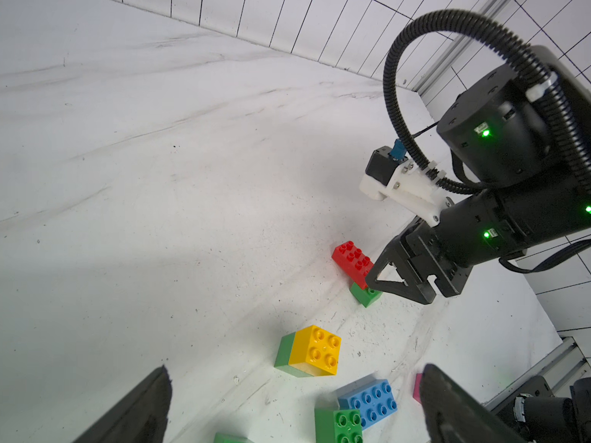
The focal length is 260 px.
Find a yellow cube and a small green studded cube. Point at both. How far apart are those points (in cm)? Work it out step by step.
Yellow cube: pixel (316, 346), depth ≈ 22.9 cm
Small green studded cube: pixel (339, 437), depth ≈ 23.9 cm
Offset in the image plane ≈ 8.6 cm
Depth offset = 23.9 - 22.9 = 1.0 cm
Total distance = sqrt(offset in the image plane^2 + depth offset^2) = sqrt(8.6^2 + 1.0^2) = 8.7 cm
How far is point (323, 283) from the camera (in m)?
0.35
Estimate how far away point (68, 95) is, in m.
0.31
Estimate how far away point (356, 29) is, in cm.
58.1
